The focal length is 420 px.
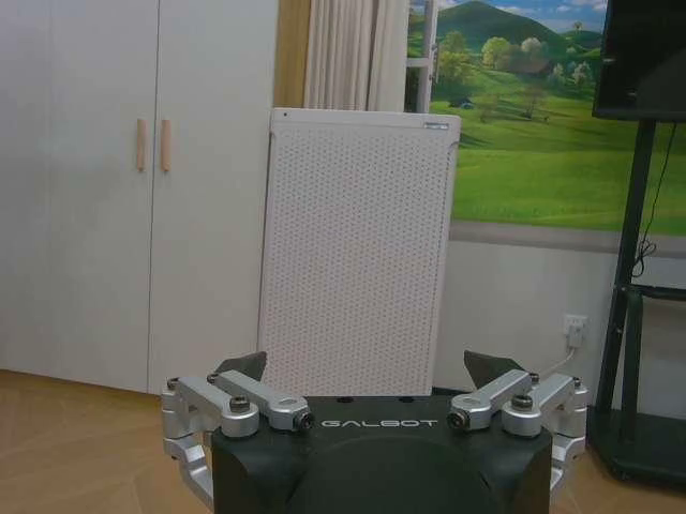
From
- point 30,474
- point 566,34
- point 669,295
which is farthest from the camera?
point 566,34

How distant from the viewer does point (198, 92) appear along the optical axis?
4.368ft

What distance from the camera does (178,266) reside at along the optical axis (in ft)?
4.600

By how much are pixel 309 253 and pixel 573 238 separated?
1071 millimetres

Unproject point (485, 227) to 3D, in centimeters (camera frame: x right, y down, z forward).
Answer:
(56.5, -14.9, 169.9)

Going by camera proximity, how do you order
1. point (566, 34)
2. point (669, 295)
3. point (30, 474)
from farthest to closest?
point (566, 34)
point (669, 295)
point (30, 474)

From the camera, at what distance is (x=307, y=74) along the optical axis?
1609 mm

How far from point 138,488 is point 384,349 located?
2.465 feet

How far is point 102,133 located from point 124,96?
144 millimetres

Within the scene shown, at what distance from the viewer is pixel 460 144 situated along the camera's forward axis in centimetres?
166.3

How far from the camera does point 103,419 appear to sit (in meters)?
1.406

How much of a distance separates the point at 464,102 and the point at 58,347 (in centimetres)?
178.4

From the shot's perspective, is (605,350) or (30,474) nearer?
(30,474)

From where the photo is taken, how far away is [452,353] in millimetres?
1776

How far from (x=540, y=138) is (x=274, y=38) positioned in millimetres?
1053

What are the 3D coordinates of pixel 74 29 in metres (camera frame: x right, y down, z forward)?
(-0.891, -0.778, 1.380)

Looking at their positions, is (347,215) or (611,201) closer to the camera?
(347,215)

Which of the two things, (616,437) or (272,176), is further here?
(616,437)

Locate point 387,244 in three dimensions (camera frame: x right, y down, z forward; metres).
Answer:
(0.125, -0.058, 1.234)

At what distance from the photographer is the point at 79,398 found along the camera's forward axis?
1525 mm

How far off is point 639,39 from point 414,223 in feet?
3.112

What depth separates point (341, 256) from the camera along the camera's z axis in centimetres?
126.0

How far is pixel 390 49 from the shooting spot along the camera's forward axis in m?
1.559
